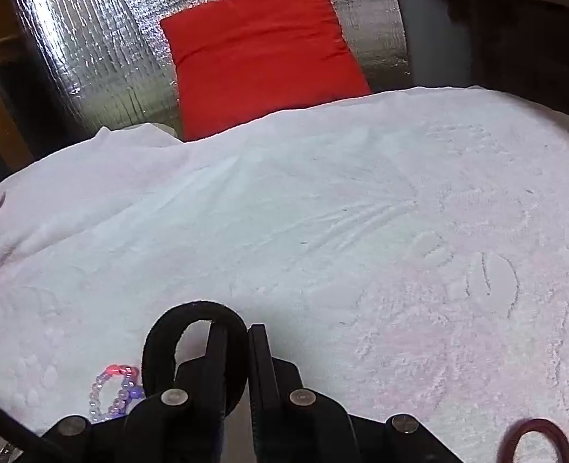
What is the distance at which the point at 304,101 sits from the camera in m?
0.623

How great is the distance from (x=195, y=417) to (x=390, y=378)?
13.5 centimetres

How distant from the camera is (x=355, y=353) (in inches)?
7.46

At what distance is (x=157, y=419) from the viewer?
2.50 inches

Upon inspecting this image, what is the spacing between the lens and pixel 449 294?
20.4 centimetres

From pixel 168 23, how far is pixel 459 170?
75.1cm

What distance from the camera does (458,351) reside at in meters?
0.171

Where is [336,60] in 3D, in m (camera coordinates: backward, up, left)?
(-0.629, 0.356, -0.120)

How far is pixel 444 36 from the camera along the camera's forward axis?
2.478 feet

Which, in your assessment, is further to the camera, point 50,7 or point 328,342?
point 50,7

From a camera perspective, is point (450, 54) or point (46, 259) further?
point (450, 54)

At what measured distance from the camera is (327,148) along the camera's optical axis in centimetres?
40.6

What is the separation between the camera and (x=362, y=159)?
1.198ft

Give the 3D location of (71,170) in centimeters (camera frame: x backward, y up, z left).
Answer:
(-48.6, 11.1, 36.6)

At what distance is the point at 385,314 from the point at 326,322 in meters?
0.040

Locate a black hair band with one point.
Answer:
[192, 333]

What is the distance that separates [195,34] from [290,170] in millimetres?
531

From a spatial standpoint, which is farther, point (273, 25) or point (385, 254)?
point (273, 25)
